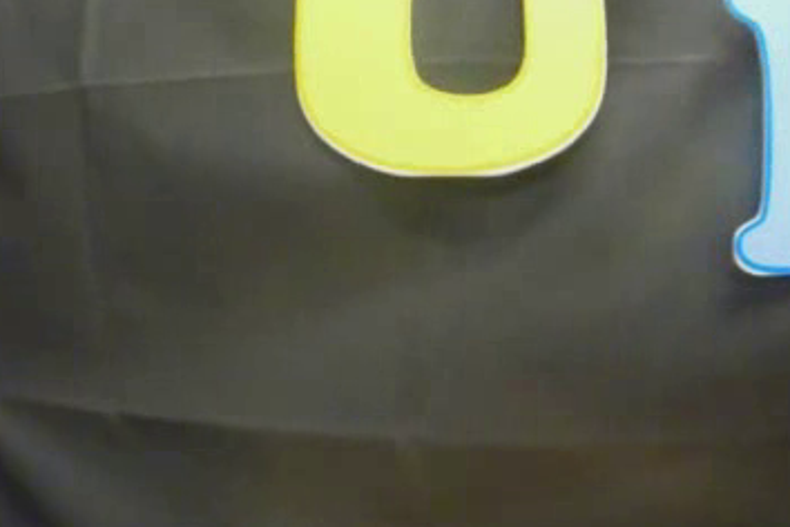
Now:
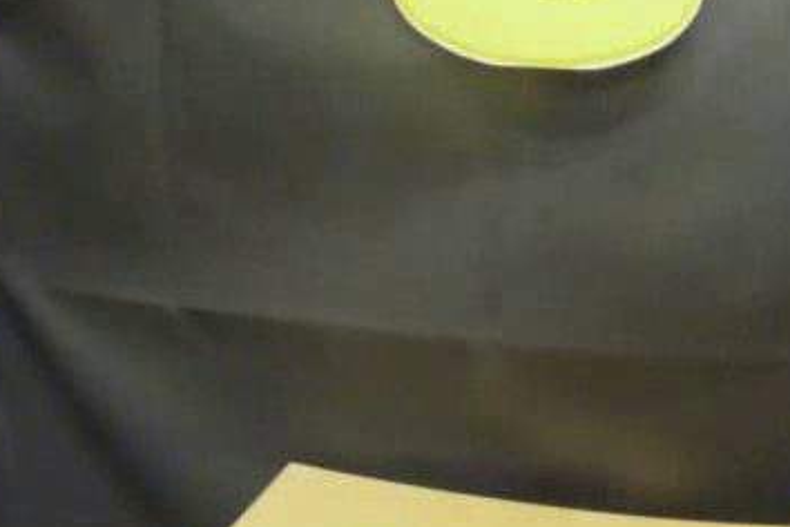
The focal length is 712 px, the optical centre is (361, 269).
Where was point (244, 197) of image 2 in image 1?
[169, 306]
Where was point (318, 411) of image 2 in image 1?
[253, 509]
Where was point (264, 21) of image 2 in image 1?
[180, 134]
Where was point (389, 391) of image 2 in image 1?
[319, 487]
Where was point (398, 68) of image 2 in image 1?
[311, 178]
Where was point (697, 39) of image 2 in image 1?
[601, 133]
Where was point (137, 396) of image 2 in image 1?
[81, 494]
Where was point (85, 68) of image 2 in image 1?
[15, 179]
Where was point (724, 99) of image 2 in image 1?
[631, 191]
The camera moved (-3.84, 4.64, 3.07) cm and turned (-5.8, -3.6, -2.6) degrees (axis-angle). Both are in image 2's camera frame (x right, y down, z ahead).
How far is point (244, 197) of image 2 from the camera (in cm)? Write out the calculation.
Match in image 1: (169, 306)
Lens distortion: too large to triangulate
Depth ~ 74.9 cm
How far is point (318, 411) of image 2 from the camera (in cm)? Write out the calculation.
Match in image 1: (253, 509)
Lens distortion: too large to triangulate
Depth ~ 78.0 cm
